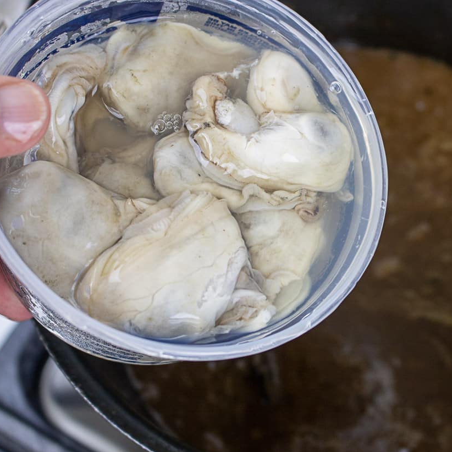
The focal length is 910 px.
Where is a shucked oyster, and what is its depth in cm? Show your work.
Pixel: (176, 273)
Opposite edges: (77, 286), (247, 263)
Span in pixels = √((247 − 77)² + (286 − 263)²) = 172 px
Actual span ≈ 4.9 cm
Distance = focal length × actual span ÷ span in pixels = 910 × 4.9 ÷ 172 = 25.9 cm
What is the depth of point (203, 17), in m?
0.294
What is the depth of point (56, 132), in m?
0.265
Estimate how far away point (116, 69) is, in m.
0.279
